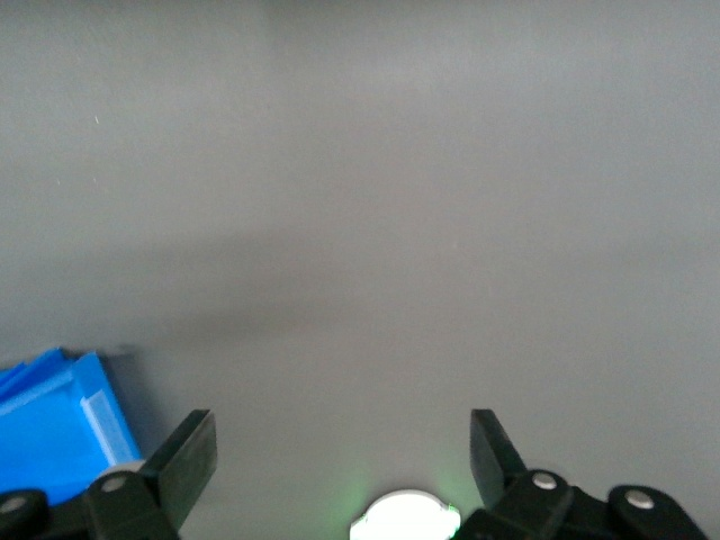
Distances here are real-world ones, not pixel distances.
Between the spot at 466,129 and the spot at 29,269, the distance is 57.7 cm.
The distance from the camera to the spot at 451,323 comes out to 61.5 cm.
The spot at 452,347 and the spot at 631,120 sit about 36.9 cm from each other.
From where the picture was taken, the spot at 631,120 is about 53.0 cm away.
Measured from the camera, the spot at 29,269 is 55.2 cm away.
